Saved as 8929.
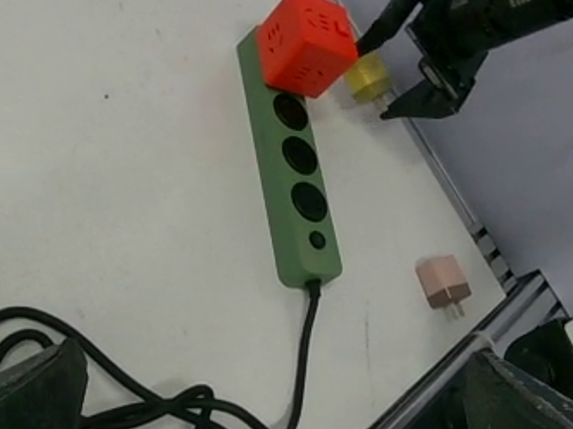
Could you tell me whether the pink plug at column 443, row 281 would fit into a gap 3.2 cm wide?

No.

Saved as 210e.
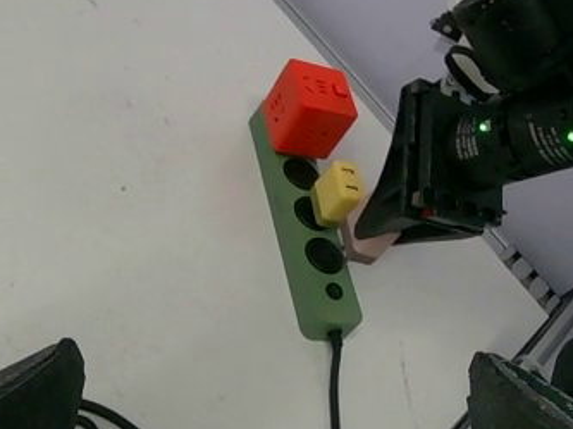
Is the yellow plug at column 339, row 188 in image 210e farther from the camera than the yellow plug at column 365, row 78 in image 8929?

No.

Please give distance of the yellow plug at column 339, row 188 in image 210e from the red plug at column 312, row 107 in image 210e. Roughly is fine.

8 cm.

